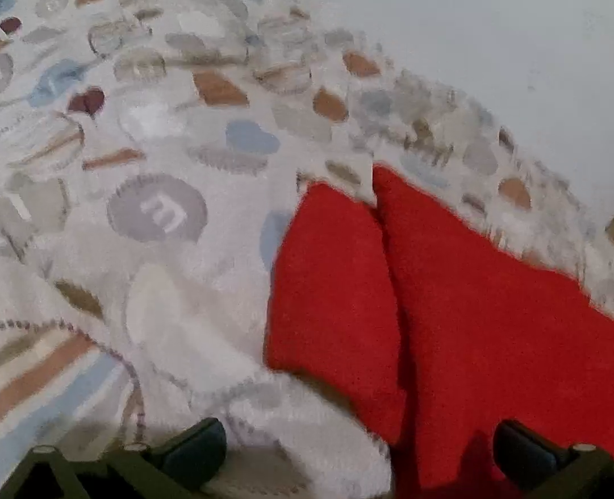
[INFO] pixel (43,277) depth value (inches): 6.6
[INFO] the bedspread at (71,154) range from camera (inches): 10.1
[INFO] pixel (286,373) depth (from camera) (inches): 6.6
